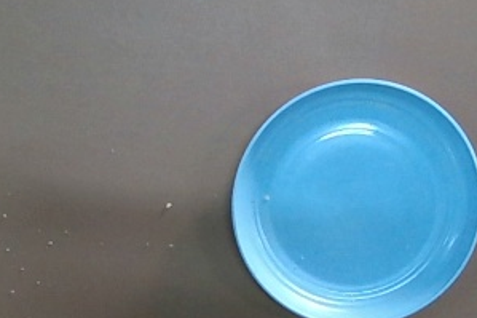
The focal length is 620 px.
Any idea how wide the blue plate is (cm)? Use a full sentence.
Edge to edge, the blue plate spans 19.7 cm.
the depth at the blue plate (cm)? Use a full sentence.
In this image, the depth of the blue plate is roughly 50.2 cm.
